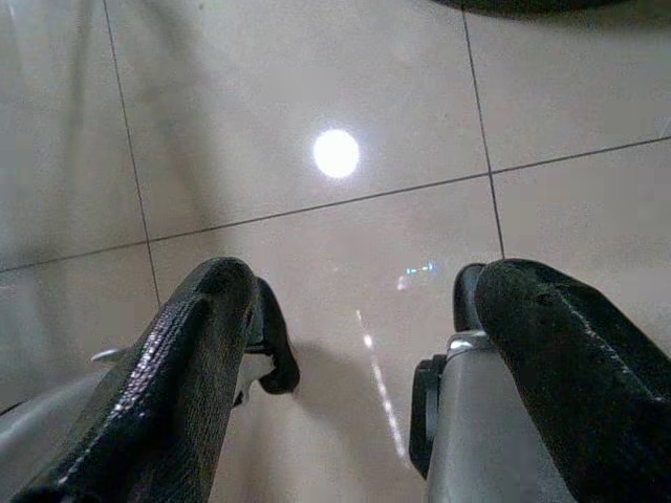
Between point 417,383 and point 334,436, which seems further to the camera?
point 334,436

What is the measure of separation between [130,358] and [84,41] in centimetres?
83.6

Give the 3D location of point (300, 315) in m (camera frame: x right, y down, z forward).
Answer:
(-0.052, 0.102, 0.630)

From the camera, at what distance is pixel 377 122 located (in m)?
0.60

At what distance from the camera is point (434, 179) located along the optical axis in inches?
23.04

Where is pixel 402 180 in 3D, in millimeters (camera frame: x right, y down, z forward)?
(92, -91, 595)

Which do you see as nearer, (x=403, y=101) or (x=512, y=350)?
(x=512, y=350)

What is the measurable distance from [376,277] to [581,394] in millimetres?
537

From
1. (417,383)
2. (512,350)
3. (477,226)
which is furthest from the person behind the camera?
(477,226)

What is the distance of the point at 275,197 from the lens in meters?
0.64

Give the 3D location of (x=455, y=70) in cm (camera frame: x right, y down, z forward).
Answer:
(16.2, -23.7, 57.4)

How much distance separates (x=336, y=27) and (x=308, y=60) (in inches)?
2.30

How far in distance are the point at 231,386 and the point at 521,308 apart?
2.33 inches

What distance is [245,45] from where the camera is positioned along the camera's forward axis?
0.64m

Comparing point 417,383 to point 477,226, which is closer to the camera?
point 417,383

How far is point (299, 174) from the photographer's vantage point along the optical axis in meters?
0.63

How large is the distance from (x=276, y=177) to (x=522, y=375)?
0.58m

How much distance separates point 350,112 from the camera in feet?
1.99

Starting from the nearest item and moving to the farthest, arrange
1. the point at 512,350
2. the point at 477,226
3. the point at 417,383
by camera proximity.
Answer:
the point at 512,350 → the point at 417,383 → the point at 477,226

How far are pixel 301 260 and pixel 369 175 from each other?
15.8 cm

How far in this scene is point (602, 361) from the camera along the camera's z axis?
0.207ft

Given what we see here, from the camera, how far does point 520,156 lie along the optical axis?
560 millimetres

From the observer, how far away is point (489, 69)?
564 millimetres
